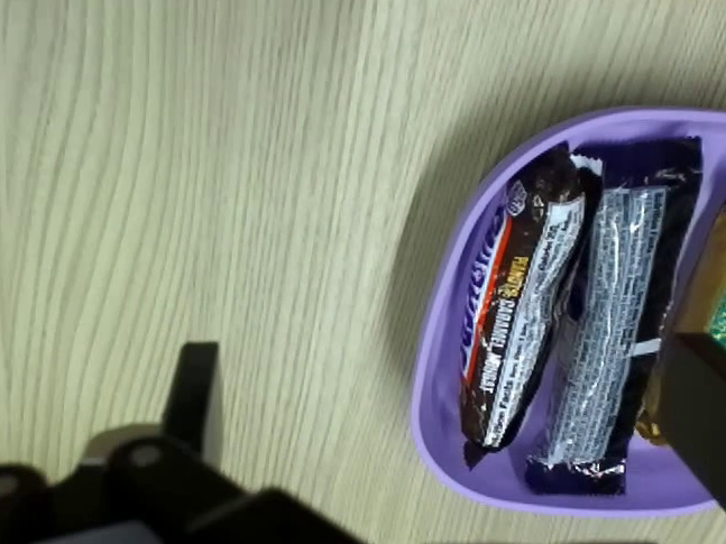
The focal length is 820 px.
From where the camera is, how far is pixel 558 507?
1.238ft

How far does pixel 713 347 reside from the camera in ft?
0.510

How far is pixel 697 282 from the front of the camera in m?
0.338

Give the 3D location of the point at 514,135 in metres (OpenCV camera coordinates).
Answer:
(0.055, -0.050, 0.309)

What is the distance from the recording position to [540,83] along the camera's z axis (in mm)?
301

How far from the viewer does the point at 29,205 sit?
295 mm

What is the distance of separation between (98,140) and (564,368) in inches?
7.97

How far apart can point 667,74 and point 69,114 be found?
21.3 cm

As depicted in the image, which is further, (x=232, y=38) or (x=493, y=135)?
(x=493, y=135)

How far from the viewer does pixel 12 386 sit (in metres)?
0.333

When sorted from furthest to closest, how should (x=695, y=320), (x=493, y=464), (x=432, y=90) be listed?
1. (x=493, y=464)
2. (x=695, y=320)
3. (x=432, y=90)

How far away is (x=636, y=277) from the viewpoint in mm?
321

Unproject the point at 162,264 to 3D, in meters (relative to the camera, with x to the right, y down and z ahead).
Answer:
(-0.078, -0.003, 0.314)

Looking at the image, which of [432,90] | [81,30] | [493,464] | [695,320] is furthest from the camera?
[493,464]

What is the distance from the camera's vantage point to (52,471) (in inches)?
14.08

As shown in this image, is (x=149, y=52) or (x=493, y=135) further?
(x=493, y=135)

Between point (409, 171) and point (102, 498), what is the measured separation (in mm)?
218

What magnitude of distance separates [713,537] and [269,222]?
0.291 metres

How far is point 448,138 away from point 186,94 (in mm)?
96

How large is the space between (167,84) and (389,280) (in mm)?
116

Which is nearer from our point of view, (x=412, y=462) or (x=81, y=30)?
(x=81, y=30)

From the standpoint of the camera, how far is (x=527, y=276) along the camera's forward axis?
311 mm

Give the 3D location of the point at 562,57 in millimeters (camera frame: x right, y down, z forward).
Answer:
(69, -75, 298)
